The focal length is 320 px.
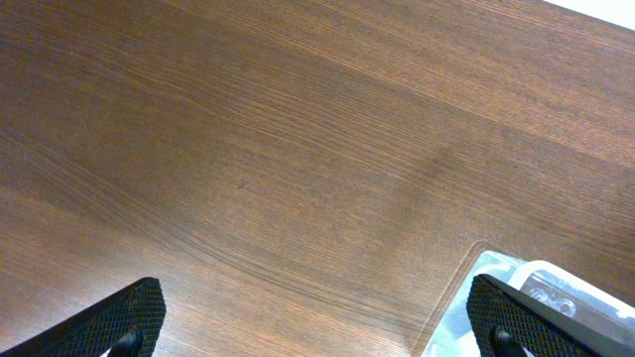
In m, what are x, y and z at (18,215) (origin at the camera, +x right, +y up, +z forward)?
(-0.372, -0.045, 0.394)

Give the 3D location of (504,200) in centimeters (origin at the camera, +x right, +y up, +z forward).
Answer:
(21.4, -2.5, 37.0)

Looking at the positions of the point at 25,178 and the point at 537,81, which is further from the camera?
the point at 25,178

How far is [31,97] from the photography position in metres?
0.394

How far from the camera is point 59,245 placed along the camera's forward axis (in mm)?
392

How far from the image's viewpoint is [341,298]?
0.377m

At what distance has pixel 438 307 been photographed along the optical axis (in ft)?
1.220

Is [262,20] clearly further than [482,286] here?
Yes

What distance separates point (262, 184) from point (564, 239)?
0.354 m

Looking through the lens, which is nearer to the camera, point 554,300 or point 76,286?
point 554,300

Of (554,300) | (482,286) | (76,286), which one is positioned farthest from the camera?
(76,286)

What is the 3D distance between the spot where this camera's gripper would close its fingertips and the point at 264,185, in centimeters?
29.4

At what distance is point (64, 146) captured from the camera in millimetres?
392

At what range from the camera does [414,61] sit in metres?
0.375

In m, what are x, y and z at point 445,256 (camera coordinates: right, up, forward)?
(0.147, -0.089, 0.372)

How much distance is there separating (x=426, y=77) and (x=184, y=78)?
0.944ft

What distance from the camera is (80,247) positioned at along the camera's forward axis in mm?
390

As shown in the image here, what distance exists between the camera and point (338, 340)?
1.235ft

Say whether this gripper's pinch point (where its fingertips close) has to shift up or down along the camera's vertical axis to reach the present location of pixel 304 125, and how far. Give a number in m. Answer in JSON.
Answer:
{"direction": "up", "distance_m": 0.097}

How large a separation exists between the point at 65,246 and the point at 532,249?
55.7 cm

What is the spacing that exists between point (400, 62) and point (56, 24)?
1.391 ft

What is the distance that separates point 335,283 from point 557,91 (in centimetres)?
33.9

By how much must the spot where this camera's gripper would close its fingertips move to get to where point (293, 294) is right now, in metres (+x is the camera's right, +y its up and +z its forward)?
(-0.030, -0.101, 0.284)

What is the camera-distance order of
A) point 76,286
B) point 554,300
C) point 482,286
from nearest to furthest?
point 482,286, point 554,300, point 76,286

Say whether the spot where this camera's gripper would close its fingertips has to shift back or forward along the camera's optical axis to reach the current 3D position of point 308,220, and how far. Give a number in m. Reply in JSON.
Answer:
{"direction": "forward", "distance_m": 0.284}

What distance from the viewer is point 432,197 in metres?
0.373

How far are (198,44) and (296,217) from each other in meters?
0.239
